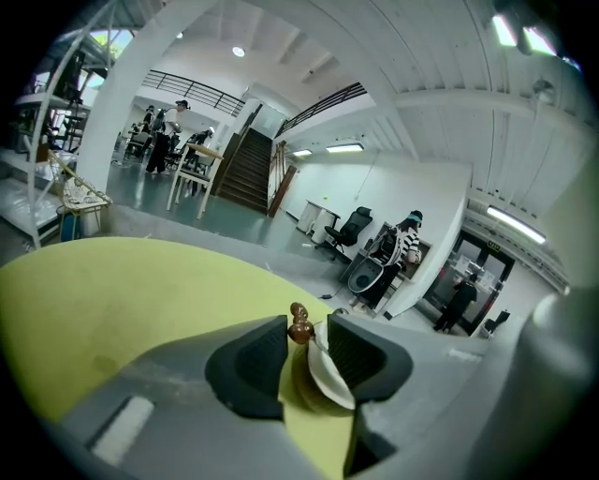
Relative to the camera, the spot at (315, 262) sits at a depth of 77.1 in.
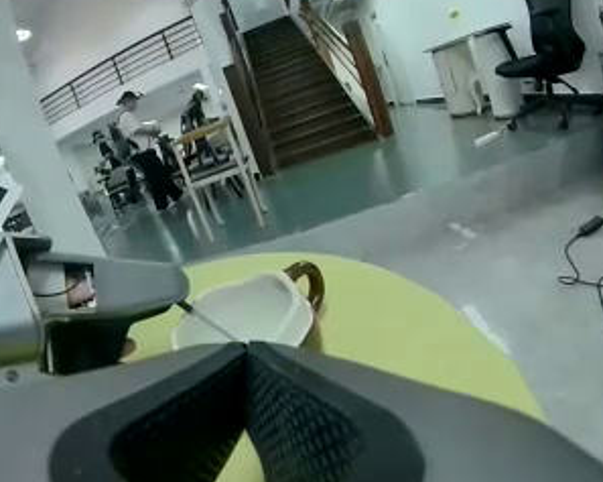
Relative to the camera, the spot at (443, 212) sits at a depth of 63.1 in.
